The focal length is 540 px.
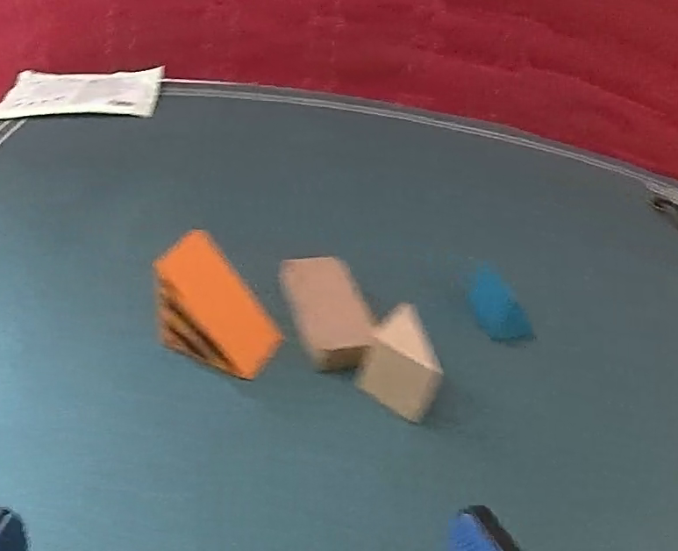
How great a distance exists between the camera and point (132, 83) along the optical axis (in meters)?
0.45

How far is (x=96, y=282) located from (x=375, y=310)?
0.437 feet

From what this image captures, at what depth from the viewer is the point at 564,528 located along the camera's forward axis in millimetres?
177

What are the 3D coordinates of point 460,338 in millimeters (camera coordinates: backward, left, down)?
(-255, -59, 29)

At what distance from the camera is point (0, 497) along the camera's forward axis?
0.14 meters

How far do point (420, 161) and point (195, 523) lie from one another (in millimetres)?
335

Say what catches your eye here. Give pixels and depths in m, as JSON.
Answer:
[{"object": "blue wedge", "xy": [497, 307], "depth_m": 0.253}, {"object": "orange wedge", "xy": [217, 316], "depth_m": 0.202}, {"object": "paper sheet", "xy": [81, 92], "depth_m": 0.424}, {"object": "tan triangular block", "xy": [401, 373], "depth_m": 0.198}, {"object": "tan brick", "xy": [326, 311], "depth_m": 0.228}]

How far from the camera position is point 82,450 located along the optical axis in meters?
0.16

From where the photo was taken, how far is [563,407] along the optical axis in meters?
0.23

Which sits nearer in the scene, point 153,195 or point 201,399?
point 201,399

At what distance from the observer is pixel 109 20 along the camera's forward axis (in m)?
0.47

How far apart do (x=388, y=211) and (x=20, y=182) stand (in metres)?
0.24

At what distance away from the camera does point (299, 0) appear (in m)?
0.48

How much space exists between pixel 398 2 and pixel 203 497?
0.49m

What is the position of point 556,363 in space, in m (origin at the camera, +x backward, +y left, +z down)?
(-0.255, -0.111, 0.040)

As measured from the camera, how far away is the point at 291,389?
207 mm

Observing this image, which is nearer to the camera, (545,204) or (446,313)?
(446,313)

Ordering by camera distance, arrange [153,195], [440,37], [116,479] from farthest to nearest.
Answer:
[440,37]
[153,195]
[116,479]
